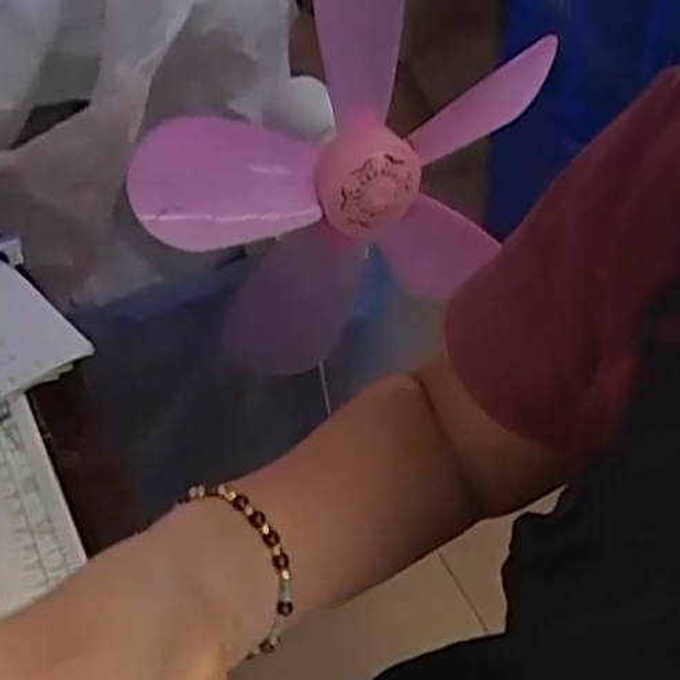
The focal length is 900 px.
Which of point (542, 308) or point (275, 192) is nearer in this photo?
point (542, 308)

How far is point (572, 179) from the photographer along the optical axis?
0.299m

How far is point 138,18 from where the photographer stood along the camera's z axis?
21.63 inches

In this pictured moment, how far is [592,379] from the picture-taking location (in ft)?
0.921

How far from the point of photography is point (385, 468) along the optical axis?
0.399 meters

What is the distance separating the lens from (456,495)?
0.423m

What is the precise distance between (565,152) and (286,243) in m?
0.720

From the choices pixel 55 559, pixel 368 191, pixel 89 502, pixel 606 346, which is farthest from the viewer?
pixel 368 191

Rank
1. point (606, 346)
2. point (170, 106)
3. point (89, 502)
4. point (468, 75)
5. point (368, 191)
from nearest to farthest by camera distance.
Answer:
1. point (606, 346)
2. point (89, 502)
3. point (368, 191)
4. point (170, 106)
5. point (468, 75)

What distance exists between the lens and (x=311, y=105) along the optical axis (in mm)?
625

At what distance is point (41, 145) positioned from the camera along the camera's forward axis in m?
0.569

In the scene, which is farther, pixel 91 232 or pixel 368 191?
pixel 91 232

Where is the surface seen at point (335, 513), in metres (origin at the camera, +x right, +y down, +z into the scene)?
(-0.002, 0.070, 0.366)

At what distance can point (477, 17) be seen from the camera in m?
1.557

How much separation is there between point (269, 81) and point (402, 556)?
47.1 centimetres

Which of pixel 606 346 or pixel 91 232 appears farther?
pixel 91 232

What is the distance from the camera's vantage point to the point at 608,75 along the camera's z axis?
111.0cm

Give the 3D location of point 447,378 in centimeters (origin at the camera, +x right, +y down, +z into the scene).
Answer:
(5.1, 1.8, 42.8)

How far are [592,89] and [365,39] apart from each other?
68.9 centimetres

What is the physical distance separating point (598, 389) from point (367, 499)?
13.5cm

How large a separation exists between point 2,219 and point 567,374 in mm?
500

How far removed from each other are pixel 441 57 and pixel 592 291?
4.279 feet

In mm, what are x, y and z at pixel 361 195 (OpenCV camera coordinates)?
(13, -89, 556)
